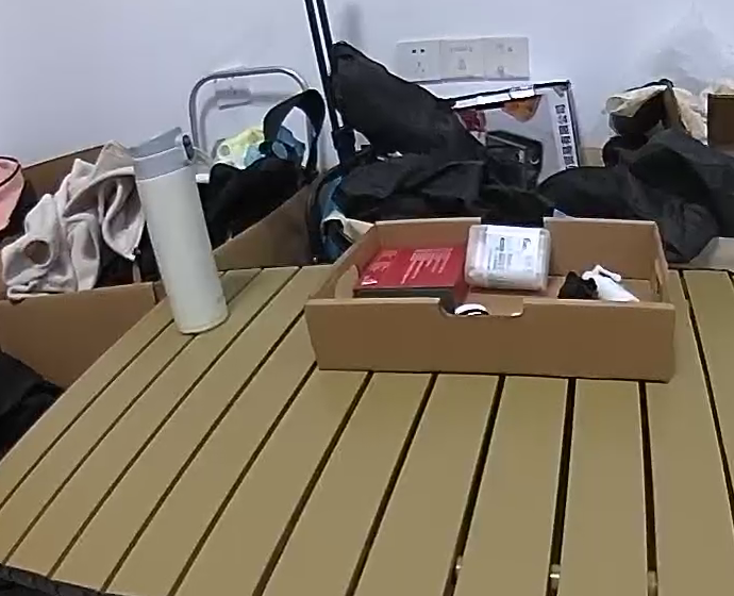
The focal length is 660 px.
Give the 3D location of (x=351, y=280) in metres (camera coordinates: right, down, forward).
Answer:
(-0.016, -0.018, 0.664)

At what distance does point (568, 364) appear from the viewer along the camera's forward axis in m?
0.513

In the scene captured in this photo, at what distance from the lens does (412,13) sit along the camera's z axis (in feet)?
3.934

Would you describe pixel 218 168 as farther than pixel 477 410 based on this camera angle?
Yes

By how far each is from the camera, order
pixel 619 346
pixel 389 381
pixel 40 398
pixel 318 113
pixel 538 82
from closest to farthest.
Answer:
pixel 619 346 → pixel 389 381 → pixel 40 398 → pixel 538 82 → pixel 318 113

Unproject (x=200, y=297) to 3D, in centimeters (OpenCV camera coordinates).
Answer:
(-18.4, -0.6, 71.2)

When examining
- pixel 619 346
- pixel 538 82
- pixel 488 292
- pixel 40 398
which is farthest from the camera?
pixel 538 82

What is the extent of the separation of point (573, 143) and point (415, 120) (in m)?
0.292

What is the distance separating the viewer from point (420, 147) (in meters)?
1.051

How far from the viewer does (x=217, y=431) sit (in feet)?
1.767

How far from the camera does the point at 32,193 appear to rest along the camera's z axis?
155.9 cm

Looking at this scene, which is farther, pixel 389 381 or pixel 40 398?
pixel 40 398

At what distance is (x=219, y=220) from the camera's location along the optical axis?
98.4 centimetres

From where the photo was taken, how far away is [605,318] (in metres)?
0.486

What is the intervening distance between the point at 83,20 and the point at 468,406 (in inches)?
55.90

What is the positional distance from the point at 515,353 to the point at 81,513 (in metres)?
0.377

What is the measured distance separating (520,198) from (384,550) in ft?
2.017

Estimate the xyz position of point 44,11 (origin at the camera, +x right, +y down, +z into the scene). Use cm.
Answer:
(-82.6, -76.7, 141.0)

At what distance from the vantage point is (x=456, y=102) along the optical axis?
114.8cm

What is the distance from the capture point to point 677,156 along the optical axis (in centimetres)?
68.7

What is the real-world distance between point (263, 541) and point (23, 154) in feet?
5.199

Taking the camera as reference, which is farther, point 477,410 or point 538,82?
point 538,82

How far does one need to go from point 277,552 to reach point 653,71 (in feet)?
3.472
